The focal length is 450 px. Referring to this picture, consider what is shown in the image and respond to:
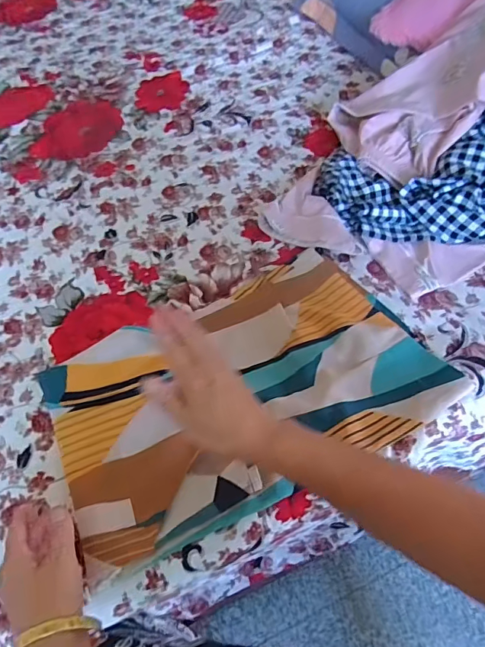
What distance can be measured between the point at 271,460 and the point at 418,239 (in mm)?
387

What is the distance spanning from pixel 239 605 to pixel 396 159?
785 mm

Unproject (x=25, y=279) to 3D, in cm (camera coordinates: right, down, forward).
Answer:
(-29.8, -6.0, 62.1)

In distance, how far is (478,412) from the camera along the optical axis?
0.473 m

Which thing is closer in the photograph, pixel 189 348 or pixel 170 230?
pixel 189 348

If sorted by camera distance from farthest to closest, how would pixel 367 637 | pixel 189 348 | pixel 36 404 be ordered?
pixel 367 637, pixel 36 404, pixel 189 348

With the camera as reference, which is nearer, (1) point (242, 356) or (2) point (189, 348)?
(2) point (189, 348)

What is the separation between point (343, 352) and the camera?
50.7cm

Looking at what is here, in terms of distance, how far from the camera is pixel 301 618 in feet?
2.588

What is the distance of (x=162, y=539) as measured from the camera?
0.407 metres

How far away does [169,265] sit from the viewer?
0.618 meters

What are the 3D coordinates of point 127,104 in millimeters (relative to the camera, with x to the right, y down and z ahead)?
(-214, -408, 843)

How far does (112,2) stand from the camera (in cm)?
111.6

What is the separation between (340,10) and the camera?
907 millimetres

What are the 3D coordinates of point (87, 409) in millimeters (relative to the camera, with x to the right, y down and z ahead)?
(-164, 91, 479)

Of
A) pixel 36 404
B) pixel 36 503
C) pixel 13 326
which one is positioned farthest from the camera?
pixel 13 326

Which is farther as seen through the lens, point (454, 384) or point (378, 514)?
point (454, 384)

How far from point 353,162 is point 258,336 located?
12.84 inches

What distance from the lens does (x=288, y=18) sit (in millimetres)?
976

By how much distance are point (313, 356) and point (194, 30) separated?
0.861 m

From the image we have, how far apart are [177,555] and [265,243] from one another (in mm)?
396

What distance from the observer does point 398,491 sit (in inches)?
12.75

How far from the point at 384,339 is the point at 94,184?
1.651 ft
